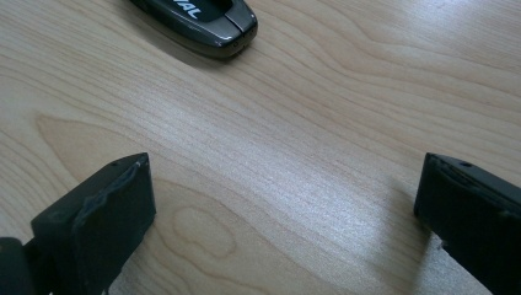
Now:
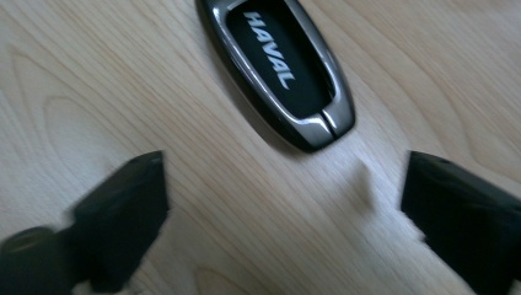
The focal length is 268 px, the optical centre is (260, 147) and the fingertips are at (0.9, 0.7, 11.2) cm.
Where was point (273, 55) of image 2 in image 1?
out of view
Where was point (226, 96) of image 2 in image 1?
[149, 42]
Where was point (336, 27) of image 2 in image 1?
out of view
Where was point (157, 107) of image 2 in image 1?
[87, 63]
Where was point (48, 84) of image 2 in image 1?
out of view
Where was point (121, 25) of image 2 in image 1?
[50, 17]
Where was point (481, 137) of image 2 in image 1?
[369, 24]
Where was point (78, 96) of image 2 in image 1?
[7, 70]
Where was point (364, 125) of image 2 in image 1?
[271, 37]
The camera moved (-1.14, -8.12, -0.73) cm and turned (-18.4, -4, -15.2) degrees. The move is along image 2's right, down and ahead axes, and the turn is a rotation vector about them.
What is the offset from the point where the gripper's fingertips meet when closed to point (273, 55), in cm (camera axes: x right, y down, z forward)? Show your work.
In image 1: out of view, so can't triangulate
Depth: about 11.0 cm
Right of the camera = (x - centre x) * depth / focal length = (273 - 260) * 11.0 / 268 = 0.5 cm
Down from the camera = (y - centre y) * depth / focal length = (55 - 147) * 11.0 / 268 = -3.8 cm
Offset = (right, down, depth) - fingertips = (0.5, -3.8, 11.0) - (0.9, 0.7, 11.2) = (-0.4, -4.5, -0.2) cm
Between the fingers? no
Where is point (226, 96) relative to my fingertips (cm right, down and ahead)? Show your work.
In image 1: (149, 42)
Lens distortion: small
Corrected for the turn = (149, 42) rotated by (18.4, 4, 15.2) degrees = (198, -102)
Parallax in y = -102 - 96 = -198 px
Pixels from centre = -102 - 147 = -249 px
Depth = (focal length * move down - pixels from centre * move ahead) / parallax = (268 * (-8.12) - (-249) * (-0.73)) / (-198) = (-2176.16 - 181.77) / (-198) = -2357.93 / (-198) = 11.9 cm
Right of the camera = (x - centre x) * depth / focal length = (226 - 260) * 11.9 / 268 = -1.5 cm
Down from the camera = (y - centre y) * depth / focal length = (96 - 147) * 11.9 / 268 = -2.3 cm
Offset = (right, down, depth) - fingertips = (-1.5, -2.3, 11.9) - (0.9, 0.7, 11.2) = (-2.4, -3.0, 0.7) cm
Between the fingers? no
